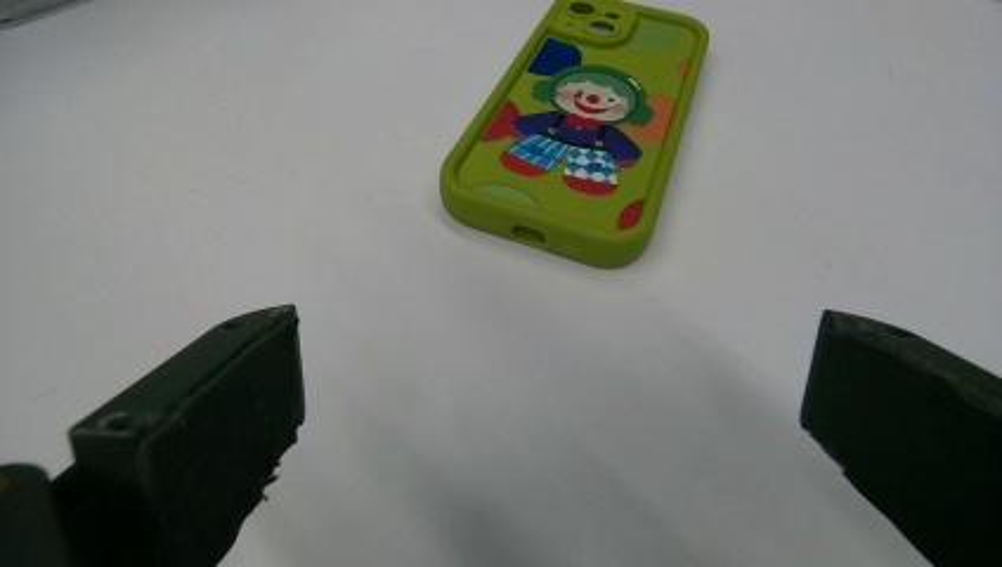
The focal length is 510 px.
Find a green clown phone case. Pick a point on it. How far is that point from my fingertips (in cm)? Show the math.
Where the fingertips would meet: pixel (541, 323), depth ≈ 11.2 cm
Green clown phone case: pixel (558, 161), depth ≈ 18.4 cm
Ahead = object depth - fingertip depth = 18.4 - 11.2 = 7.2 cm
Right of the fingertips ≈ 1.2 cm
Down from the fingertips ≈ -5.3 cm
Total distance = √(ahead² + right² + down²) = √(7.2² + 1.2² + (-5.3)²) = 9.0 cm
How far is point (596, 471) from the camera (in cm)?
13.4
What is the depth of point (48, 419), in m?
0.141
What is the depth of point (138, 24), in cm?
25.6
